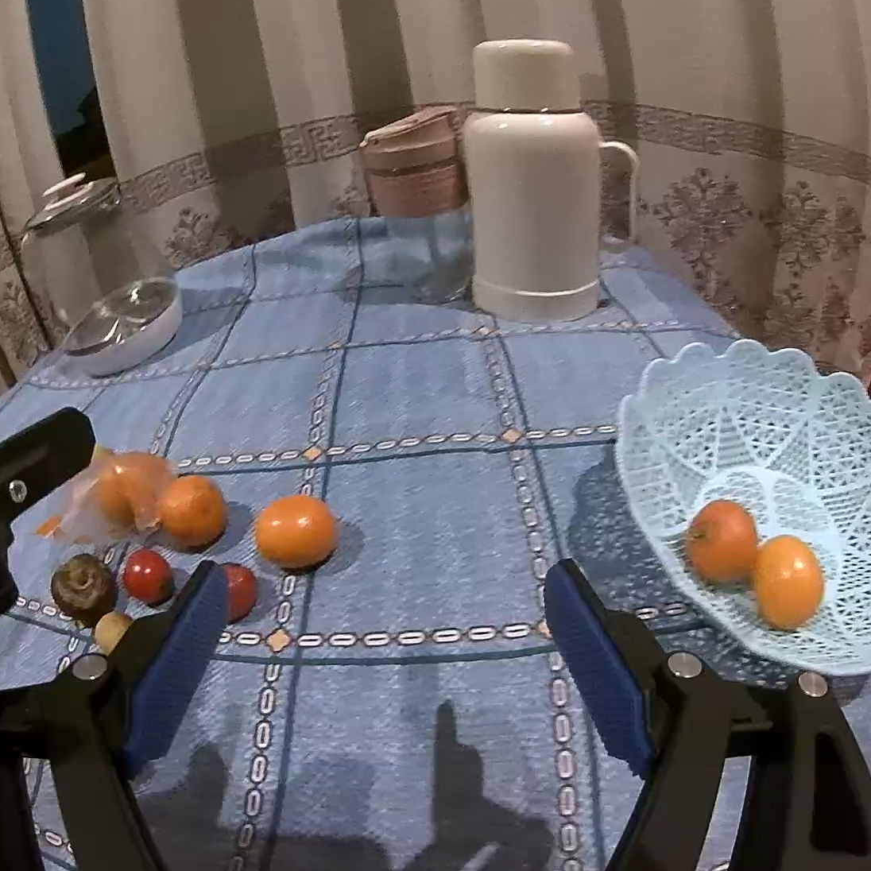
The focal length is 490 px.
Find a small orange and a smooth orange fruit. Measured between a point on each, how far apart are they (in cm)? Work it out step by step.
Small orange: pixel (297, 534), depth ≈ 23.5 cm
Smooth orange fruit: pixel (721, 544), depth ≈ 17.8 cm
Difference in the image plane ≈ 19.4 cm
Depth difference = 23.5 − 17.8 = 5.7 cm
Distance = √(difference in the image plane² + depth difference²) = √(19.4² + 5.7²) = 20.2 cm
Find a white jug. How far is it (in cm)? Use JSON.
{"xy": [531, 146], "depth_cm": 31.3}
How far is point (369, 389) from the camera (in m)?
0.35
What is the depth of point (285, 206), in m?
0.59
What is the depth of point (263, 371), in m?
0.39
